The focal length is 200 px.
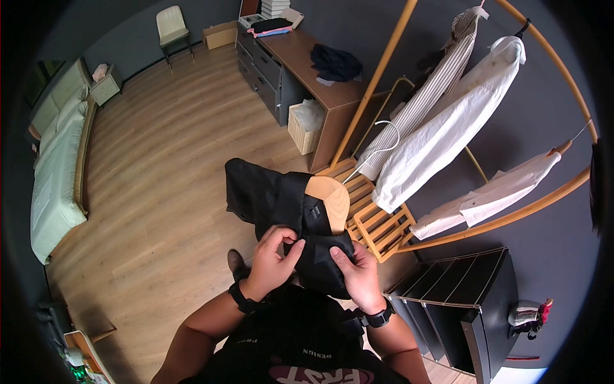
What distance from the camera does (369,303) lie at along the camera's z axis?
0.290m

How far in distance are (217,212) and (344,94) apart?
3.673 ft

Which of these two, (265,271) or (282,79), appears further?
(282,79)

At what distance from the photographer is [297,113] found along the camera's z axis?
132.4cm

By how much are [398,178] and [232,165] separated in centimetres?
49.5

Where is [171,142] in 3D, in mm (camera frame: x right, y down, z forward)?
(-1204, -415, 1427)

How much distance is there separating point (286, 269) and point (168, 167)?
155.6 cm

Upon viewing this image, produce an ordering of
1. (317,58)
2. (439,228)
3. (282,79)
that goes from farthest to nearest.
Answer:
(282,79) → (317,58) → (439,228)

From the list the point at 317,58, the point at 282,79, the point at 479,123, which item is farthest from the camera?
the point at 282,79

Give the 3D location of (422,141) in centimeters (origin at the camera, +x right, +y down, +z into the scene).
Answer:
(30.9, -12.5, 44.6)

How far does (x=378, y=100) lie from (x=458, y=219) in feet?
2.583

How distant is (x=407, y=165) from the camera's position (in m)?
0.531

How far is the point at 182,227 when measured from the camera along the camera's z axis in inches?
47.47

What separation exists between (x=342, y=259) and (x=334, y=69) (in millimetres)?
982

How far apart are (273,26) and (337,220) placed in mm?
1493

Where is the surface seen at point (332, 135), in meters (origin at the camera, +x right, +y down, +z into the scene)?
(0.155, -0.316, 1.137)

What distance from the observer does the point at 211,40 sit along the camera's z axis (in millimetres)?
1765

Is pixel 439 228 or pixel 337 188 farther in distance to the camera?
pixel 439 228

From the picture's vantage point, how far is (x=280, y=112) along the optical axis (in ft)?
4.650

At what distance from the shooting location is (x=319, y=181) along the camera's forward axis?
1.106 ft

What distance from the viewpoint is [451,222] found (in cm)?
56.4

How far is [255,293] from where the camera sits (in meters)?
0.313
